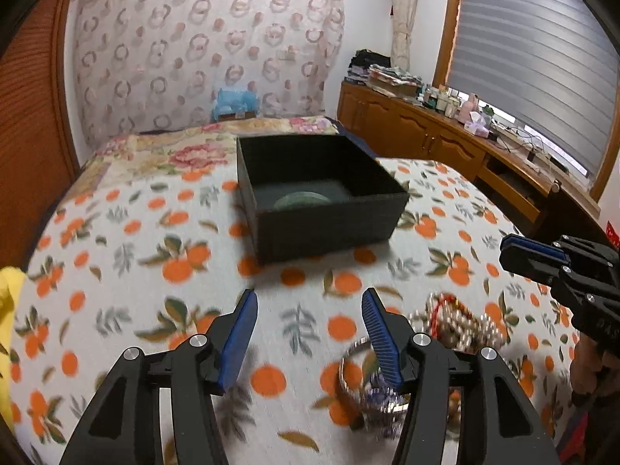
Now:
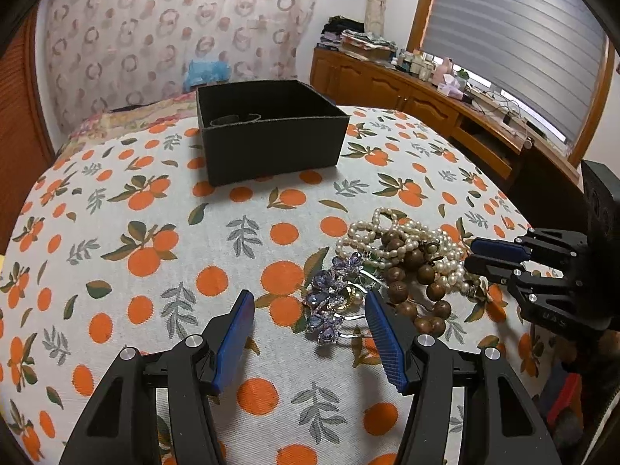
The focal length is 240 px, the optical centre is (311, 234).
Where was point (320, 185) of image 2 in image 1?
[374, 266]
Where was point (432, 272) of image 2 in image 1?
hidden
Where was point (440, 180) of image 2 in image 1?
[484, 249]
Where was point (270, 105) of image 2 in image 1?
[316, 162]
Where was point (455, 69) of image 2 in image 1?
[481, 105]
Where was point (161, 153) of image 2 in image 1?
[197, 209]
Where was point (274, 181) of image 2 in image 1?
[326, 261]
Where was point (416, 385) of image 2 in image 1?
on the gripper
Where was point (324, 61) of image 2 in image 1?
[352, 96]
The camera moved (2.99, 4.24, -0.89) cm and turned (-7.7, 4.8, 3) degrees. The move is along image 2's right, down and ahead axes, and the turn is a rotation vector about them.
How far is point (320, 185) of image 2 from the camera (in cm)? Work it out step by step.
Same point in image 1: (374, 266)
Lens distortion: small
With the camera's turn undone = (374, 266) rotated by (7.7, -4.8, -3) degrees = (353, 231)
Shift in y = 231 − 185 = 46 px
Pixels from centre = 231 − 234 = -3 px
Depth = (focal length × move down − pixels from centre × move ahead) / shift = (240 × 4.24 − (-3) × (-0.89)) / 46 = (1017.6 − 2.67) / 46 = 1014.93 / 46 = 22.1 cm
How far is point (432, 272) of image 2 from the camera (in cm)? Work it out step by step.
Same point in image 1: hidden, so can't triangulate
Depth by eye ≈ 14.3 cm
